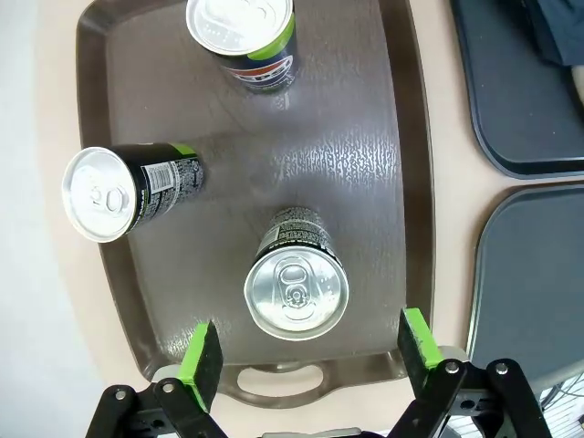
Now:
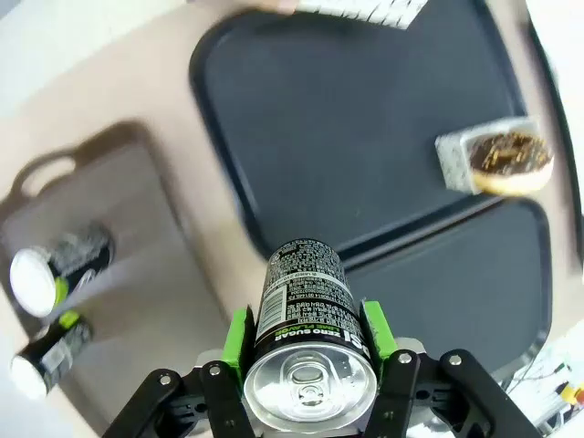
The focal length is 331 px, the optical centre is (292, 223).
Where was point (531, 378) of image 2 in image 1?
[573, 394]
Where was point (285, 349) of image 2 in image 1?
moved
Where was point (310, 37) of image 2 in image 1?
out of view
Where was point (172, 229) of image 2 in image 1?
[385, 70]
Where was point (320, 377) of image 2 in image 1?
moved
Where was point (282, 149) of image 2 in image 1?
[510, 41]
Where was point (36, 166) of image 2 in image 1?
out of view
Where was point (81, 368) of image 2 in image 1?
[152, 239]
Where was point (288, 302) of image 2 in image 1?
moved
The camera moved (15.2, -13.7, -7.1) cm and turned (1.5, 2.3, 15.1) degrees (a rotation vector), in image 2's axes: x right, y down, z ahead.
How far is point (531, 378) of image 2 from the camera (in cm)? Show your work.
In image 1: (573, 394)
Lens distortion: too large to triangulate
Estimated depth ≈ 57.9 cm
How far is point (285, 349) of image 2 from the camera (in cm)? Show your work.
In image 1: it moved, so can't triangulate
Estimated depth ≈ 10.5 cm
